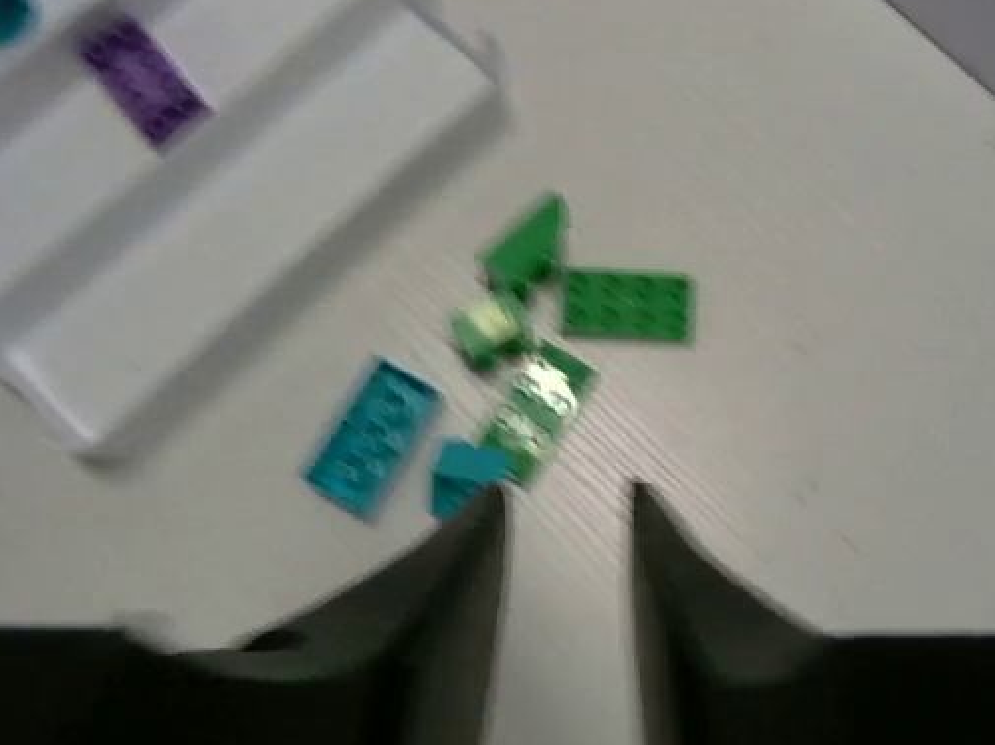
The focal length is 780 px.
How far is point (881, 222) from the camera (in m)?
0.40
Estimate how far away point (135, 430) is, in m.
0.35
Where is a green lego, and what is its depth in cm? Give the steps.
Pixel: (528, 254)
Opposite edges: (494, 289), (567, 217)
Size in pixels = sqrt((567 - 494)^2 + (289 - 217)^2) = 103 px
Real size ≈ 5.0 cm
Depth = focal length * real size / size in pixels = 780 * 5.0 / 103 = 37.9 cm
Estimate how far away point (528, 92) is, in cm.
39.2
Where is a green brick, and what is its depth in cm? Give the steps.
Pixel: (621, 304)
Opposite edges: (563, 301), (693, 309)
Size in pixels = sqrt((693 - 563)^2 + (309 - 301)^2) = 130 px
Real size ≈ 6.3 cm
Depth = focal length * real size / size in pixels = 780 * 6.3 / 130 = 37.8 cm
